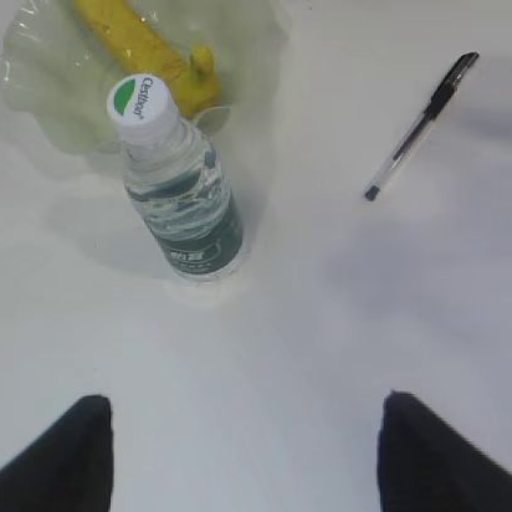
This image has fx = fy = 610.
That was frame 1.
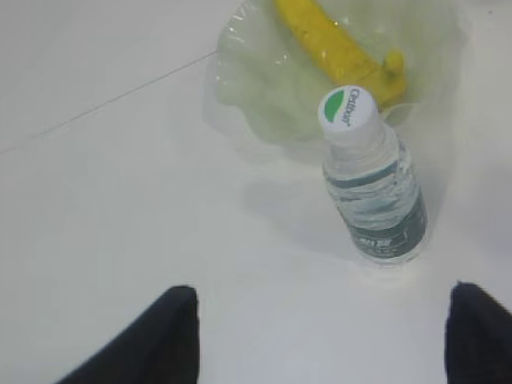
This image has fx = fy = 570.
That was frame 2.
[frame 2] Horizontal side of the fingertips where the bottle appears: right
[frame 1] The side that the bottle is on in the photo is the left.
